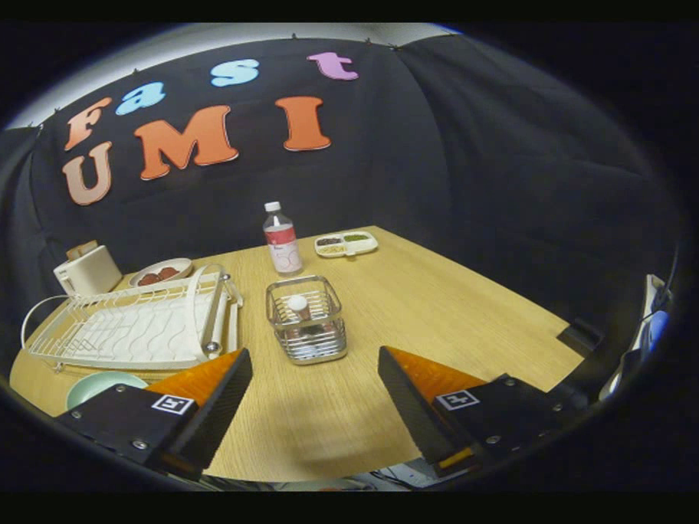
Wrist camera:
Compare the depth of the wooden table at pixel (421, 319) and the spot at (323, 183). Which is farther? The spot at (323, 183) sits farther back.
If I drew a straight line from the wooden table at pixel (421, 319) to the red label at pixel (282, 240), how long would it be? Approximately 30.0 cm.
Which is nearer in depth, the spot at (113, 250) or the red label at pixel (282, 240)? The red label at pixel (282, 240) sits closer.
how far between the spot at (162, 371) and the spot at (471, 350) About 38.0 cm apart.
the spot at (162, 371) or the spot at (477, 156) nearer to camera The spot at (162, 371), it seems.
Measure the spot at (323, 183) to the spot at (113, 250), straight line. Somewhere around 82.6 cm.
I'm wondering how far the spot at (477, 156) is from the spot at (503, 276). I'd say 49.5 cm.
